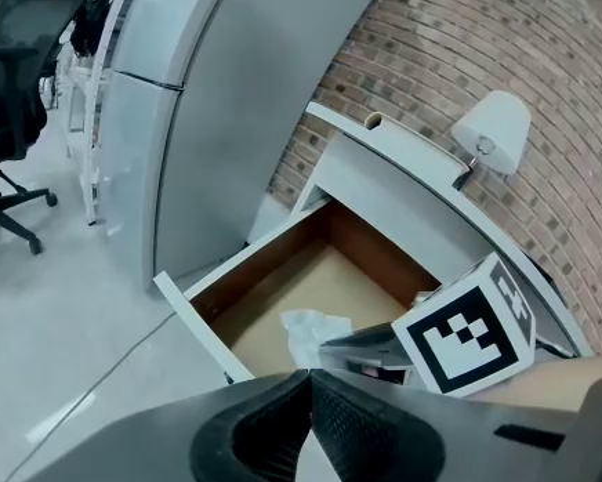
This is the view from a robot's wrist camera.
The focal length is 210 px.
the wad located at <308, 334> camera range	23.0cm.
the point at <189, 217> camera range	66.6cm.
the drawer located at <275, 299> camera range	32.9cm.
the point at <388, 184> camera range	24.8cm.
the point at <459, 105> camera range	55.8cm.
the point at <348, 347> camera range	18.7cm.
